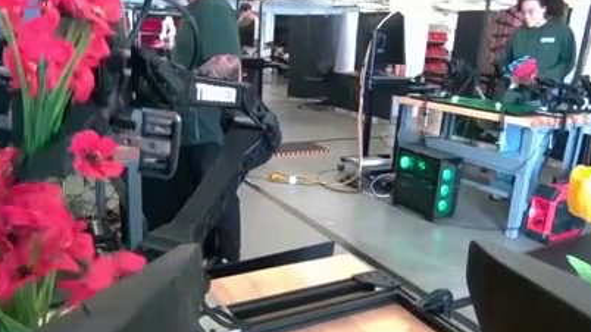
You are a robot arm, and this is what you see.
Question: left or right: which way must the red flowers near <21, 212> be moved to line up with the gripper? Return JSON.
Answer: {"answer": "right"}

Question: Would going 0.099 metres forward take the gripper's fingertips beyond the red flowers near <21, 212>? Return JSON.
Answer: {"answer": false}

